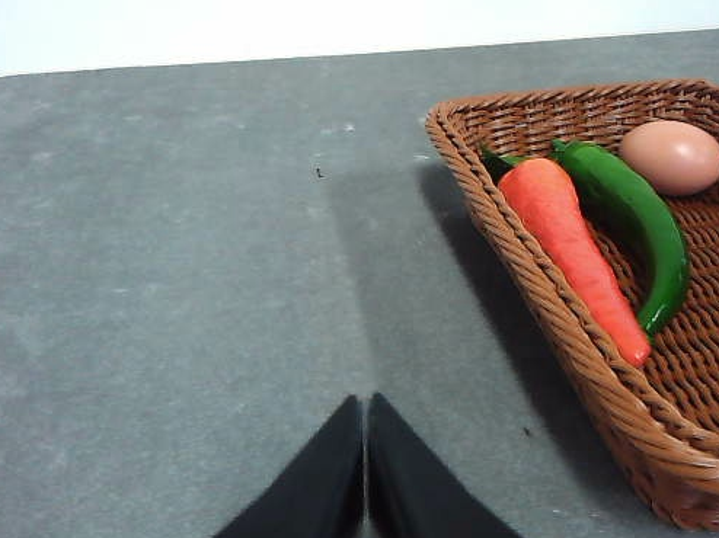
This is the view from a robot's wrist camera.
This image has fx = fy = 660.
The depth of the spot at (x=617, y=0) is 736mm.
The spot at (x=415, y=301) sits 351mm from the camera.
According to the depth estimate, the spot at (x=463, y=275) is 370mm from the camera.
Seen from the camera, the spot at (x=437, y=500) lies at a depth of 84mm.
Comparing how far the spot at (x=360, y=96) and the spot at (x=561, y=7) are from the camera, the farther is the spot at (x=561, y=7).
